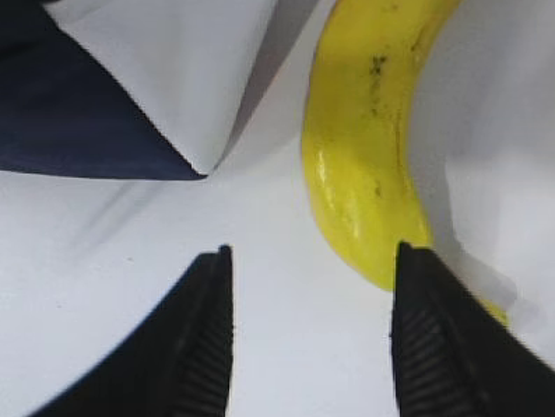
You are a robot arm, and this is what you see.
**Point to a yellow banana, then give the depth in centimetres.**
(378, 79), 19.6 cm

**Find the distance between the point at (71, 147) and the camera. Measure in centimetres.**
18.6

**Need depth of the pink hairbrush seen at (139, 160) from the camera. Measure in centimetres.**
not in this picture

**What depth does the camera see the point at (288, 335) at? Measure in centimetres.**
23.2

